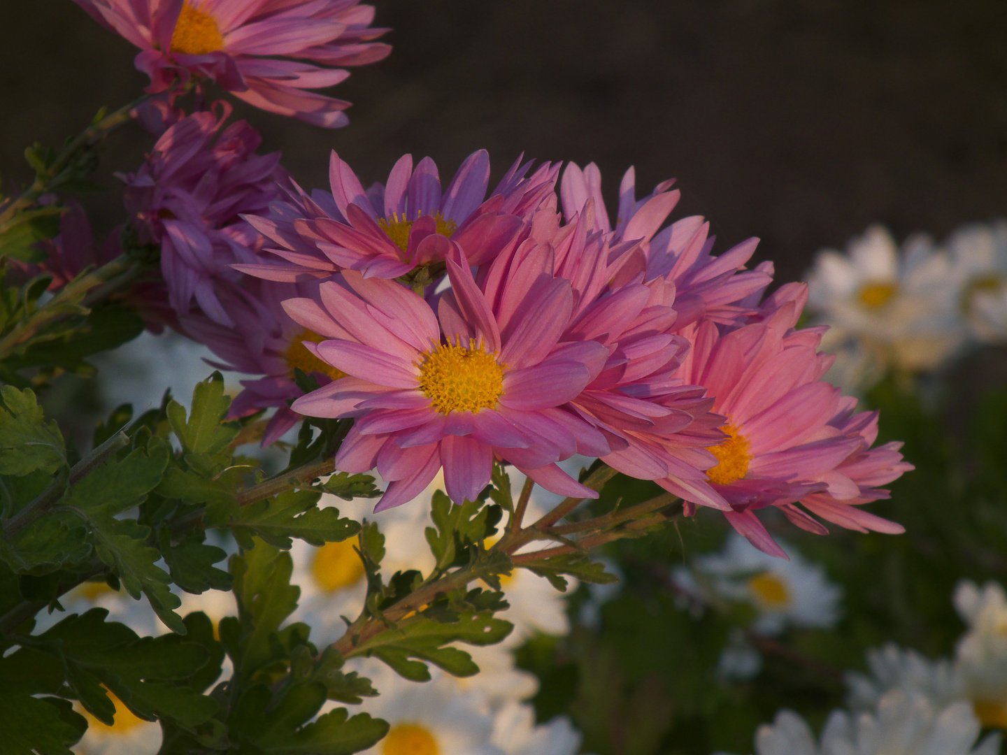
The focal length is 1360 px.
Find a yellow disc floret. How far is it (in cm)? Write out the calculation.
Pixel: (461, 379)
Endpoints: (420, 375), (503, 382)
Span in the image = √((503 − 420)² + (382 − 375)²) = 83 px
Real span ≈ 1.6 cm
Depth = focal length × real span ÷ span in the image = 1360 × 1.6 ÷ 83 = 26.2 cm
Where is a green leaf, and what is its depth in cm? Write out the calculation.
Pixel: (433, 643)
Endpoints: (352, 653), (510, 631)
Span in the image = √((510 − 352)² + (653 − 631)²) = 160 px
Real span ≈ 3.6 cm
Depth = focal length × real span ÷ span in the image = 1360 × 3.6 ÷ 160 = 30.6 cm
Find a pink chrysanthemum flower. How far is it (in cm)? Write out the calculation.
Pixel: (451, 382)
Endpoints: (306, 347), (602, 437)
Span in the image = √((602 − 306)² + (437 − 347)²) = 309 px
Real span ≈ 5.7 cm
Depth = focal length × real span ÷ span in the image = 1360 × 5.7 ÷ 309 = 25.1 cm
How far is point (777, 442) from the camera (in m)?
0.279
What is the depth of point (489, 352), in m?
0.264
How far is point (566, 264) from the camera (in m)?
0.254
